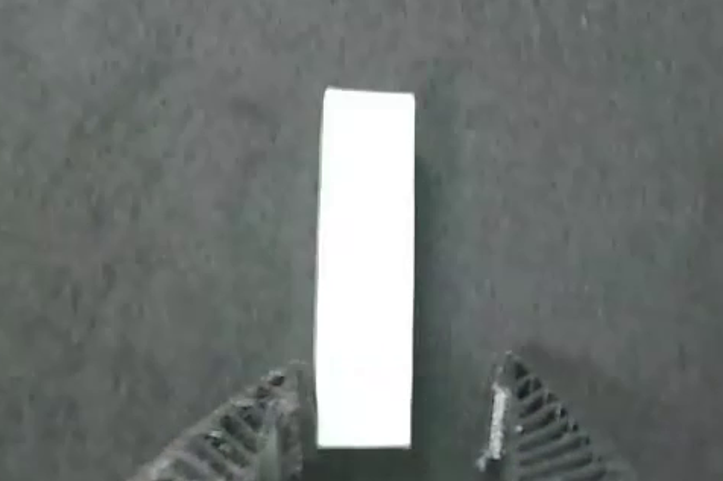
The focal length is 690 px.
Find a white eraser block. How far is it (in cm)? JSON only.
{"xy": [366, 205], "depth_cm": 12.3}
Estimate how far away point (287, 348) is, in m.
0.142
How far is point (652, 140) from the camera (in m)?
0.148
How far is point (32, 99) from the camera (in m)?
0.147
